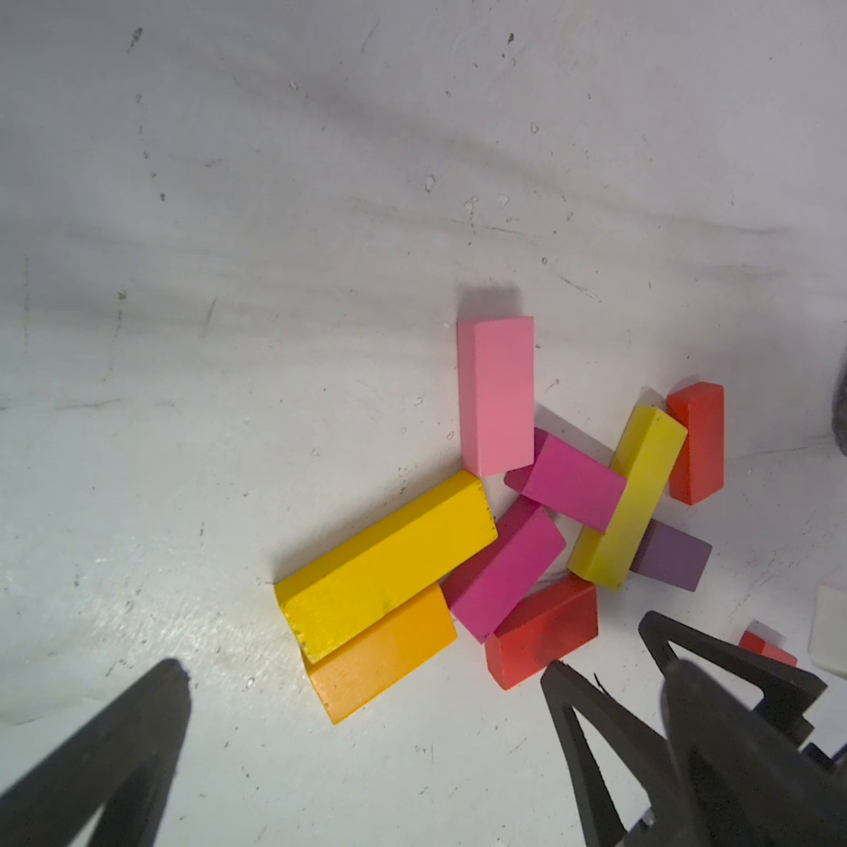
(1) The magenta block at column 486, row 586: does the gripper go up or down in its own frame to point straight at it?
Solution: It's down.
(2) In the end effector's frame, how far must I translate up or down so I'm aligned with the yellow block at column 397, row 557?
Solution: It's 42 mm down in the gripper's frame.
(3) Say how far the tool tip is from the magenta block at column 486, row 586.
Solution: Distance is 118 mm.
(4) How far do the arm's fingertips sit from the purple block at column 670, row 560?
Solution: I'd put it at 217 mm.
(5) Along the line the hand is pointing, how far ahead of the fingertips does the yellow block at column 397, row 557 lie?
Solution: Estimated 81 mm.
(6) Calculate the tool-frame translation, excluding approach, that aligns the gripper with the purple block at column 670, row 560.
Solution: Move 133 mm right and 98 mm down.
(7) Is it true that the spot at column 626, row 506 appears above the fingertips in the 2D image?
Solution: Yes.
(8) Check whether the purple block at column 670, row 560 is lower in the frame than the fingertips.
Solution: No.
